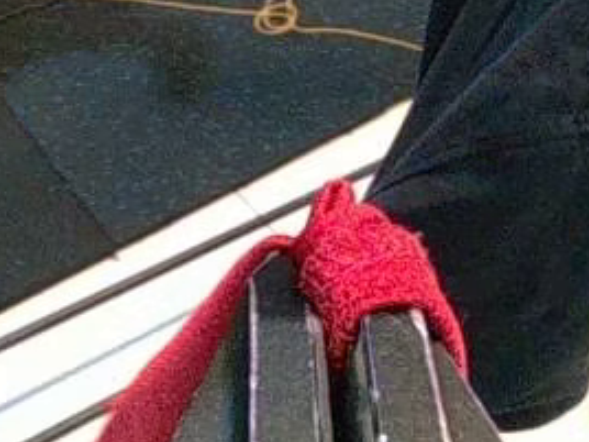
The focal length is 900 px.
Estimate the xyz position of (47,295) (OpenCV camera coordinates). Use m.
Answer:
(-0.279, 0.083, 0.998)

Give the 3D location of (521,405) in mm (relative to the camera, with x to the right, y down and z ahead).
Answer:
(120, 98, 488)

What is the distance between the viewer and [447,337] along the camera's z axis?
3.57 inches

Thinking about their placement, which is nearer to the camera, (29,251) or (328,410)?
(328,410)

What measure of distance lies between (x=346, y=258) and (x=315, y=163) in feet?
3.57

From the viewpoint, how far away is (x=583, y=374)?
0.49 m

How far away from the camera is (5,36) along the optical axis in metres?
1.22

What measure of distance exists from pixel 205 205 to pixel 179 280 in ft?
0.35

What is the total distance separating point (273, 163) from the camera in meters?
1.16

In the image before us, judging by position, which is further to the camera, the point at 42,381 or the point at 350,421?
the point at 42,381

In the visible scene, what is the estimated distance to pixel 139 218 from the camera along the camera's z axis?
1072 millimetres

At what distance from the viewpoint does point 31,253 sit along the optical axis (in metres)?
1.02

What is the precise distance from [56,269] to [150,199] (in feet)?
0.49

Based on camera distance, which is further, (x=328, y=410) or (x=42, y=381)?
(x=42, y=381)

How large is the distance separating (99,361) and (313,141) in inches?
16.20

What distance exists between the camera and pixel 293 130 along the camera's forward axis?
119.5 centimetres

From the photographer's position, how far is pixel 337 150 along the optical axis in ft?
3.92
